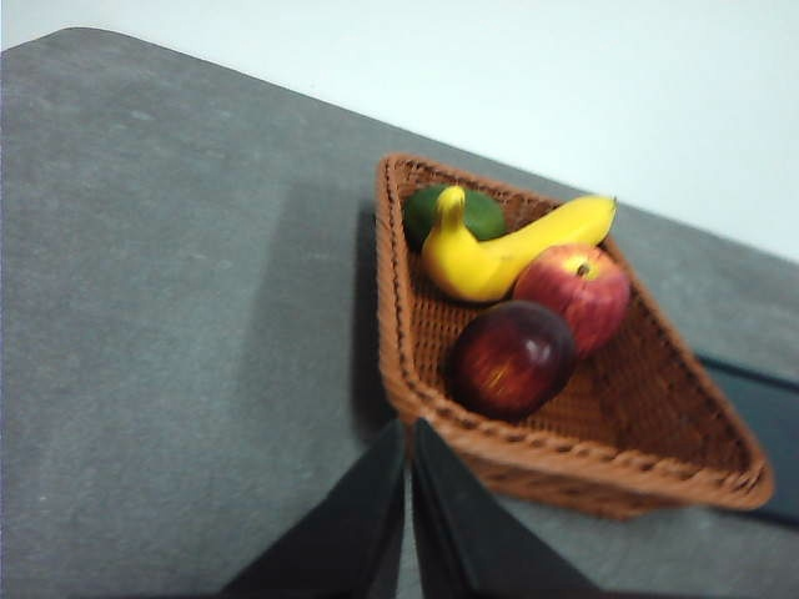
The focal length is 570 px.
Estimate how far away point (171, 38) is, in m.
0.631
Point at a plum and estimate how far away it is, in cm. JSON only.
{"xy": [508, 357], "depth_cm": 28.8}
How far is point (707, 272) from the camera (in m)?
0.669
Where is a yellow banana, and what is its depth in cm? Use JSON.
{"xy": [498, 256], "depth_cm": 37.7}
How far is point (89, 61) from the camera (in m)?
0.536
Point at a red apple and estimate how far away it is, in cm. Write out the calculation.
Location: (578, 293)
Edges: (538, 257), (618, 328)
Apparent span = sqrt((618 - 538)**2 + (328 - 257)**2) = 107 px
Actual span ~ 6.7 cm
Distance from the camera = focal length * actual span / apparent span = 570 * 6.7 / 107 = 35.7 cm
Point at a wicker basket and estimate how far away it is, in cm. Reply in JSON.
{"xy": [623, 467], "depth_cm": 25.3}
